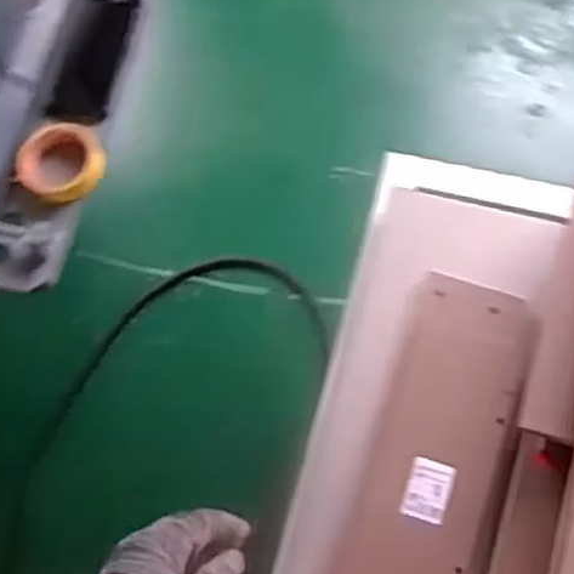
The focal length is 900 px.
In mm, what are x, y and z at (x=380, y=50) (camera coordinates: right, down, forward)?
(245, -619, 2367)

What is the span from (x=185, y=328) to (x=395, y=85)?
1.056 metres

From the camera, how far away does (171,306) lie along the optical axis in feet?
5.606

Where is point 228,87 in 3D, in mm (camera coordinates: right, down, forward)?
(-158, -542, 2473)

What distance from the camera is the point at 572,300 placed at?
913mm

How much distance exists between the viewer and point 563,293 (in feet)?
3.020

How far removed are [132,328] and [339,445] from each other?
814 millimetres

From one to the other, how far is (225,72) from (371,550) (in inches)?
69.71

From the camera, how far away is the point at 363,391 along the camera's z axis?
0.996 m

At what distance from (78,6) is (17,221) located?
0.319 metres

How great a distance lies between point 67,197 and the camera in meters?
1.092

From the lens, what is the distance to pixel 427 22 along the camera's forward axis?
7.602 ft

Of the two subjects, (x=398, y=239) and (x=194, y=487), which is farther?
(x=194, y=487)

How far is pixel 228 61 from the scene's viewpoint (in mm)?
2442

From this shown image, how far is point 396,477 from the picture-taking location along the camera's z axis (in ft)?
3.066

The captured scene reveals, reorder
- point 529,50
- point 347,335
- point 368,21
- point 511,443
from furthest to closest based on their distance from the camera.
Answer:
point 368,21
point 529,50
point 347,335
point 511,443

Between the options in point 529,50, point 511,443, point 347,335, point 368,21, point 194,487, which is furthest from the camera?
point 368,21

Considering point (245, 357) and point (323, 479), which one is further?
point (245, 357)

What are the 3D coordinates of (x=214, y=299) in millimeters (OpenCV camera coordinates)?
(-137, 23, 1697)

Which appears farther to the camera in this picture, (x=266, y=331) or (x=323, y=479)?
(x=266, y=331)

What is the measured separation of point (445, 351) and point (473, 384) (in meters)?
0.045

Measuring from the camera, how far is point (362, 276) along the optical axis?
42.51 inches

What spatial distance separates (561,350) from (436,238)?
21.0cm
